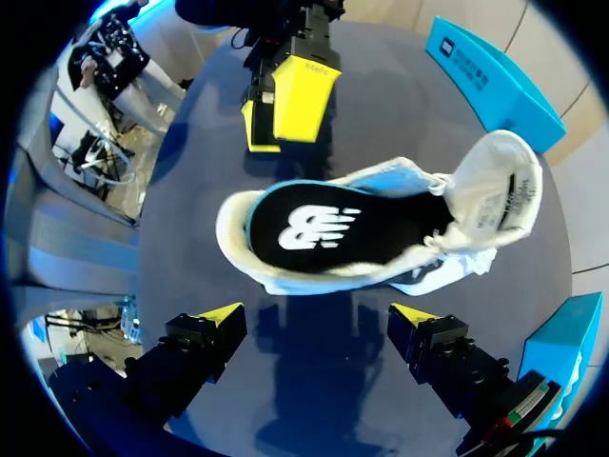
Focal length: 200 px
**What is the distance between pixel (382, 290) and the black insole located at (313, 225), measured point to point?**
12.2 cm

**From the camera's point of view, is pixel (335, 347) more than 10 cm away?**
yes

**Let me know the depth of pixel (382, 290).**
20.2 cm

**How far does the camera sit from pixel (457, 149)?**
24.4 cm

